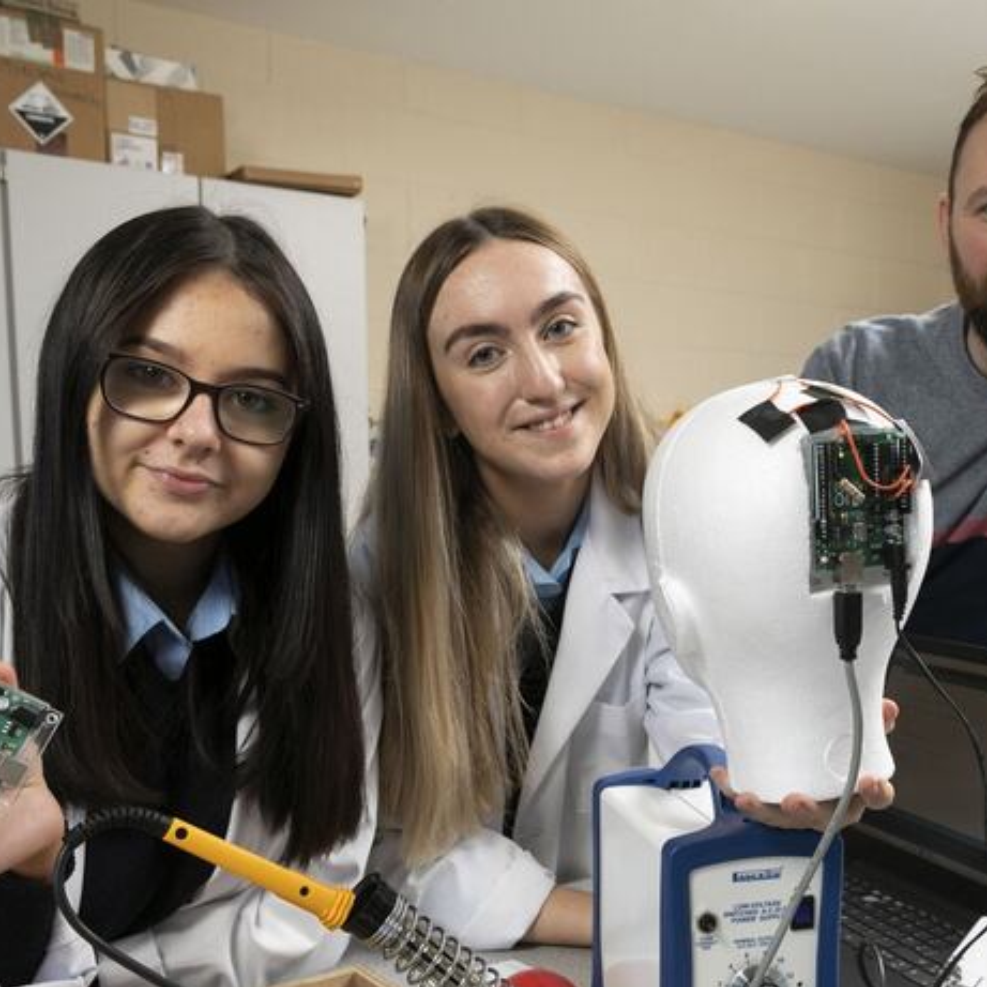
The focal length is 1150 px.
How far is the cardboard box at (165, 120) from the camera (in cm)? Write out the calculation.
Endpoints: (106, 119), (225, 137)
Actual size ≈ 31.5 cm
Size in the image = √((225 - 106)² + (137 - 119)²) = 120 px
Depth = focal length · actual size / size in the image = 1150 · 31.5 / 120 = 301.9 cm
